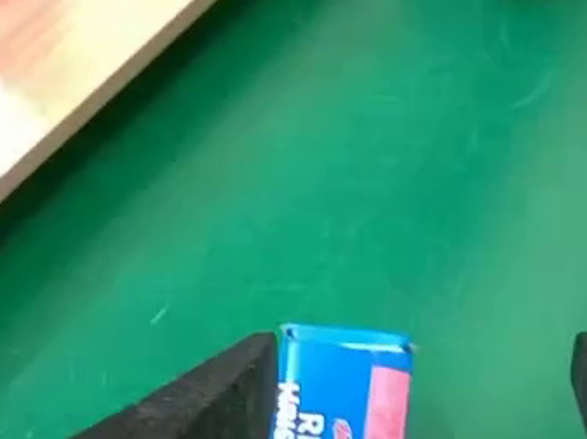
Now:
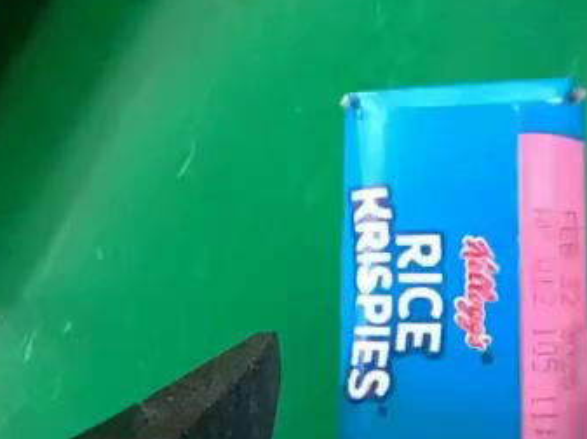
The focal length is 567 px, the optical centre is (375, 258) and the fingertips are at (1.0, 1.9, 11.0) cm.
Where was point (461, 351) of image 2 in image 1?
out of view
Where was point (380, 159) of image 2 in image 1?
[297, 367]
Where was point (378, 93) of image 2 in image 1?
[303, 325]
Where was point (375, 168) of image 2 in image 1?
[294, 371]
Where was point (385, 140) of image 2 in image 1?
[302, 357]
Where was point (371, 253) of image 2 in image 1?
[284, 421]
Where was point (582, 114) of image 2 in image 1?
[411, 358]
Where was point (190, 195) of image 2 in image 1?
[156, 339]
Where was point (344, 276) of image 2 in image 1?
[266, 432]
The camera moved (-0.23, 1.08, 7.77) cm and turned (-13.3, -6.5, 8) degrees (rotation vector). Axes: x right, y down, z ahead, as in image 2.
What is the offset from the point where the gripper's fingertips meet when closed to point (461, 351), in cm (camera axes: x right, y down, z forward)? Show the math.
Same point in image 1: out of view, so can't triangulate
Depth by eye ~ 8.6 cm
Right of the camera = (x - centre x) * depth / focal length = (461 - 375) * 8.6 / 567 = 1.3 cm
Down from the camera = (y - centre y) * depth / focal length = (351 - 258) * 8.6 / 567 = 1.4 cm
Offset = (right, down, depth) - fingertips = (1.3, 1.4, 8.6) - (1.0, 1.9, 11.0) = (0.3, -0.5, -2.4) cm
If I closed now, would that point be between the fingertips? maybe
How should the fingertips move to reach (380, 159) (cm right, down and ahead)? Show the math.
Same point in image 1: (297, 367)
Lens distortion: small
Corrected for the turn = (297, 367) rotated by (13.3, 6.5, -8) degrees = (369, 239)
Shift in y = 239 - 159 = 80 px
Pixels from centre = 239 - 258 = -19 px
Depth = (focal length * move down - pixels from centre * move ahead) / shift = (567 * 1.08 - (-19) * 7.77) / 80 = (612.36 - (-147.63)) / 80 = 759.99 / 80 = 9.5 cm
Right of the camera = (x - centre x) * depth / focal length = (380 - 375) * 9.5 / 567 = 0.1 cm
Down from the camera = (y - centre y) * depth / focal length = (159 - 258) * 9.5 / 567 = -1.7 cm
Offset = (right, down, depth) - fingertips = (0.1, -1.7, 9.5) - (1.0, 1.9, 11.0) = (-0.9, -3.6, -1.5) cm
If I closed now, would that point be between the fingertips? no
